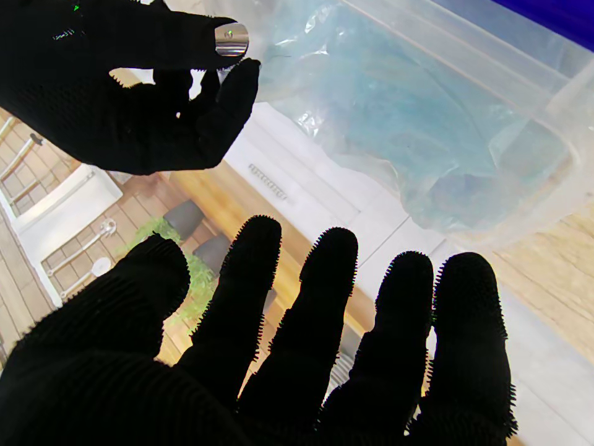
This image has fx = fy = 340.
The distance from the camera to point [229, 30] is 0.172m.
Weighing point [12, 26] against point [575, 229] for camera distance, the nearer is point [12, 26].
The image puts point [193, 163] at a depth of 0.193m.
